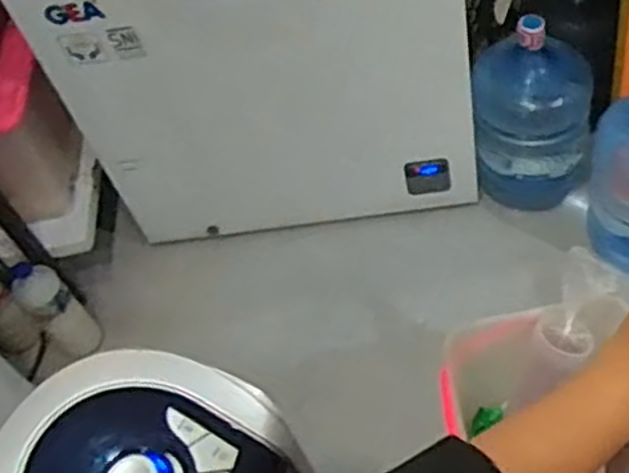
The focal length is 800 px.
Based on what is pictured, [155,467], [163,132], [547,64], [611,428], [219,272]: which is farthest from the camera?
[219,272]

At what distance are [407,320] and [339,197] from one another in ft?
1.071

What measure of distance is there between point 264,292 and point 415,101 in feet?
1.980

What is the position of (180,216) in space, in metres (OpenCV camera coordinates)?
(-0.312, -0.055, 1.984)

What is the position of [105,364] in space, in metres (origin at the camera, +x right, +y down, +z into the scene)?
(-0.130, 0.078, 0.557)

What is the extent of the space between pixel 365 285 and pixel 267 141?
413 mm

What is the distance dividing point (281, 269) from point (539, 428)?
1.548 metres

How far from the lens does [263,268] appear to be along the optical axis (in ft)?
6.548

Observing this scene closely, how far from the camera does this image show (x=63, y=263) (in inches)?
78.79

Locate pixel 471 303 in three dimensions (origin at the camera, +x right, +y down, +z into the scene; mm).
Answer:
(367, 153, 1878)

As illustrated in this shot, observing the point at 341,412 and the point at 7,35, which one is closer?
the point at 7,35

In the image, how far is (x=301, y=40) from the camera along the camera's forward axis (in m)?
1.611

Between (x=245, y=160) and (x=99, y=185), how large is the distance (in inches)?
13.34

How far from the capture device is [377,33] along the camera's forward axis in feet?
5.234

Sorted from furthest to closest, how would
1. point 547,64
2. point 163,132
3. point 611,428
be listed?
point 163,132
point 547,64
point 611,428

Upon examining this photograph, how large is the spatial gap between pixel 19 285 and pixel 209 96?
525 mm

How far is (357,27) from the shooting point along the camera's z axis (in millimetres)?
1581

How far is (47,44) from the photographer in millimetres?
1516

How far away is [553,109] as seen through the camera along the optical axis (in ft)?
5.421

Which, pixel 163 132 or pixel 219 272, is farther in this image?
pixel 219 272

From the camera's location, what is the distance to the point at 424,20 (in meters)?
1.551

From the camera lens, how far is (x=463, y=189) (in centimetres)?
184.3

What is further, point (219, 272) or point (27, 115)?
point (219, 272)
